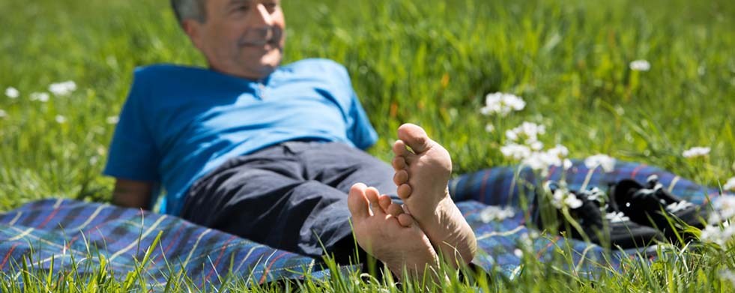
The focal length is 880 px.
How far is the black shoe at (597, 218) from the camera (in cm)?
235.9
